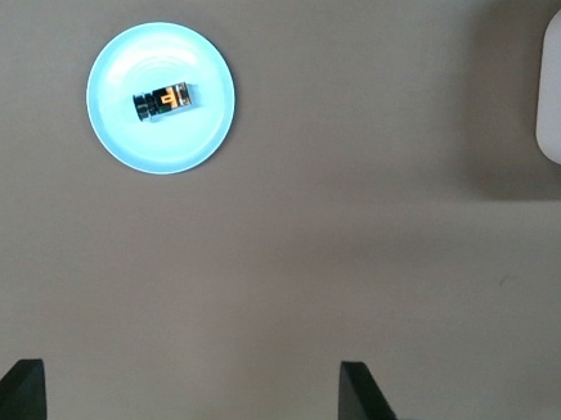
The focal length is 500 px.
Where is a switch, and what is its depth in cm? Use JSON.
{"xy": [165, 99], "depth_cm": 60.0}
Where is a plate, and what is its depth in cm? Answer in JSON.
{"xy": [196, 141], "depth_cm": 64.0}
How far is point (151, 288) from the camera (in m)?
0.690
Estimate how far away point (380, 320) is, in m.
0.684
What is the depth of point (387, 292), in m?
0.675
